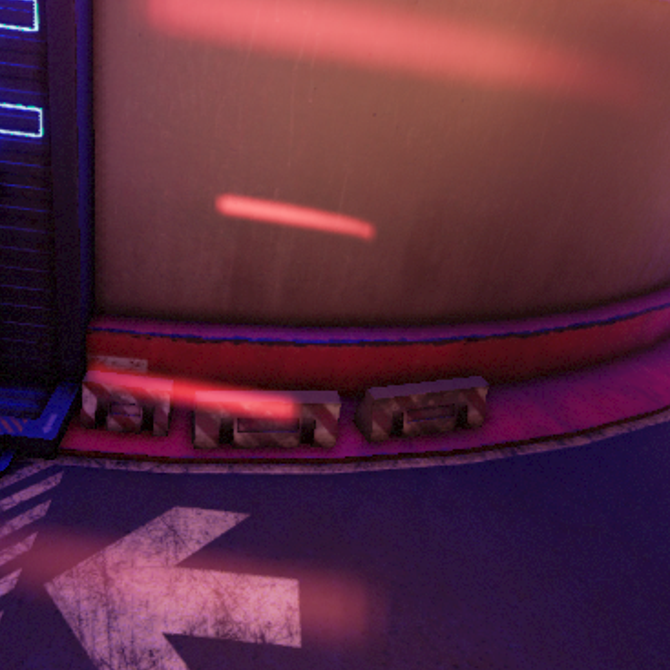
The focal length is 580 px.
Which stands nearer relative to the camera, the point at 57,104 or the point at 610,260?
the point at 57,104

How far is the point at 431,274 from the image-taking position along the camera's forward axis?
38.4 ft

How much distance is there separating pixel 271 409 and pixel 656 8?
9.51 metres

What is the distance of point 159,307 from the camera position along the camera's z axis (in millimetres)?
10432

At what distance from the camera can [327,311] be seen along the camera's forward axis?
1135cm

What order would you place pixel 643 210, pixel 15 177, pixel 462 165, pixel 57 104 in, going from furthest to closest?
pixel 643 210, pixel 462 165, pixel 15 177, pixel 57 104

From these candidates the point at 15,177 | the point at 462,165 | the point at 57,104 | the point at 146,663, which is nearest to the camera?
the point at 146,663

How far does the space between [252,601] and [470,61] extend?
875 centimetres

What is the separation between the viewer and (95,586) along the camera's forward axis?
24.5 feet

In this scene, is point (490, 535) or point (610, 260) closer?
point (490, 535)

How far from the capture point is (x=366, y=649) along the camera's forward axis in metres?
7.72

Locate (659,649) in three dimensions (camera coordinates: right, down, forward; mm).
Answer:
(4201, 4108, 8790)

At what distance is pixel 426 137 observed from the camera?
33.0 feet

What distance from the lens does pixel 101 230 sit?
949 centimetres

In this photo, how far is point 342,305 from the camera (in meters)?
11.4

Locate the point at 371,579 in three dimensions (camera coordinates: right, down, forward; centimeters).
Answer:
(44, 338, 859)

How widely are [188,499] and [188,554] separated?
98 cm

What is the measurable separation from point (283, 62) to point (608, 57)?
5.90m

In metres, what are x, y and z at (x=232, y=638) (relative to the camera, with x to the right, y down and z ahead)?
(-1.30, 3.71, 7.38)

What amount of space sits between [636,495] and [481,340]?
3700 millimetres

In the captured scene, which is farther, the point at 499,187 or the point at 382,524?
the point at 499,187

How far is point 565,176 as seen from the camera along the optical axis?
11750 millimetres

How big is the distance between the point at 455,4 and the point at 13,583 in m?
10.3
